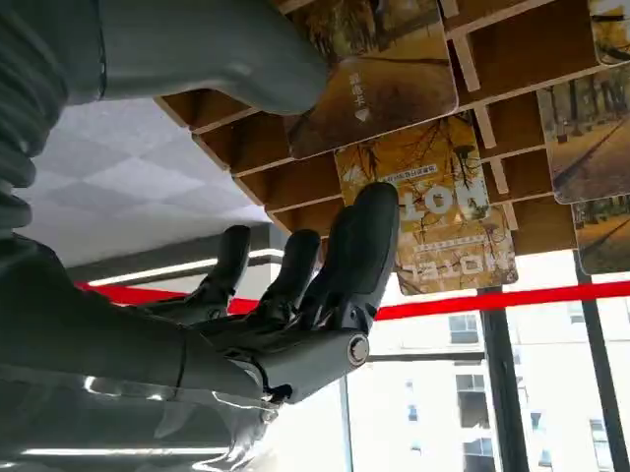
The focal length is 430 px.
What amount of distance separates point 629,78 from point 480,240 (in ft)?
0.261

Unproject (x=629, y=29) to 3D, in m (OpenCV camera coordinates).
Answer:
(0.070, -0.046, 0.096)

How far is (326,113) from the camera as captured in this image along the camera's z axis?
0.131 metres

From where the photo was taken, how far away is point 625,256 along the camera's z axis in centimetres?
16.4

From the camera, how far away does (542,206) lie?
0.183m

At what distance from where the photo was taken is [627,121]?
0.128m

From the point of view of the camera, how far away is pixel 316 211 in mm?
203

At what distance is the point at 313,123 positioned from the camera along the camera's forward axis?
0.436 feet

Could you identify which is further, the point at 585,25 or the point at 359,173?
the point at 359,173

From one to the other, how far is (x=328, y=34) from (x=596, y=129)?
0.283 ft

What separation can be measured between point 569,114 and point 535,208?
2.28 inches

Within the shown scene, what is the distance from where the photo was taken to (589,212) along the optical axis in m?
0.167

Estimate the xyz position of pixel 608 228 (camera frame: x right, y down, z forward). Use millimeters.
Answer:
(113, -3, 165)

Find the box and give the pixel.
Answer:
(515, 59)

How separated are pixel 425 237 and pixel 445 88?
0.299ft

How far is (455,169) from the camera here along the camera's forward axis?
15.1cm
